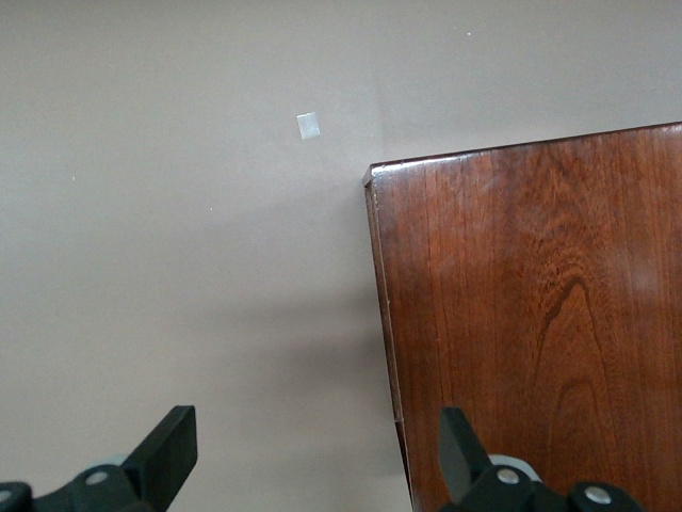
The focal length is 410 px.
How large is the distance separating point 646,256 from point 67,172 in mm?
651

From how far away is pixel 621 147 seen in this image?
325 millimetres

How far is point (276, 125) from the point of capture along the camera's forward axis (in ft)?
1.723

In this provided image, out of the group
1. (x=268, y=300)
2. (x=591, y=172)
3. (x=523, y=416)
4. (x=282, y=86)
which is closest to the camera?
(x=591, y=172)

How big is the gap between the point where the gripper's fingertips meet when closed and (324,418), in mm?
447

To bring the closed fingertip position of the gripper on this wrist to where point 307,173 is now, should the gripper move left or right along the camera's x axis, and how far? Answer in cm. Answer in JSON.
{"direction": "left", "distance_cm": 3.7}

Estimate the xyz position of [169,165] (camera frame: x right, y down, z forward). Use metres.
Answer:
(-0.226, -0.123, 0.533)

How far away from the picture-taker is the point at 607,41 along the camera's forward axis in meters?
0.509

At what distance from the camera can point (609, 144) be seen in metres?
0.325

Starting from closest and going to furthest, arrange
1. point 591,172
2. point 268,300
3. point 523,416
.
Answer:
point 591,172, point 523,416, point 268,300

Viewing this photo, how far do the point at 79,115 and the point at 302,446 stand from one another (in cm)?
53.4

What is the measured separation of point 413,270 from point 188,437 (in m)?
0.229

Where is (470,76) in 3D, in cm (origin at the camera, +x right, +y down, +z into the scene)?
(15.8, -23.1, 51.6)

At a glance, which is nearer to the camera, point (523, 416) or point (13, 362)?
point (523, 416)

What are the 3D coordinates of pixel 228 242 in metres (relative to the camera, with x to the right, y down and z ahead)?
(-0.153, -0.024, 0.547)

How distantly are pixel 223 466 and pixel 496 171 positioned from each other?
54.2 cm

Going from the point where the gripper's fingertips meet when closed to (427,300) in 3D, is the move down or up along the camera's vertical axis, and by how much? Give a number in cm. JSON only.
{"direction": "up", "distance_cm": 3.0}

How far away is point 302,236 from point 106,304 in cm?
28.5

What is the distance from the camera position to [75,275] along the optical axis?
0.554 metres

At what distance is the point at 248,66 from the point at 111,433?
1.772ft

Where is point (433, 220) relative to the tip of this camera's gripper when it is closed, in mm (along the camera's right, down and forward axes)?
(82, -95, 168)

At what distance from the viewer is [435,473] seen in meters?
0.364

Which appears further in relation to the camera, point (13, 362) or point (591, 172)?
point (13, 362)

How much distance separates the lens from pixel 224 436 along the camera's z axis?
586mm

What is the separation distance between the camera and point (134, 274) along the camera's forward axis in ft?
1.817

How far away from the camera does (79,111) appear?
524mm

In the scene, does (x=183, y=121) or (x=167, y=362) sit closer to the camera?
(x=183, y=121)
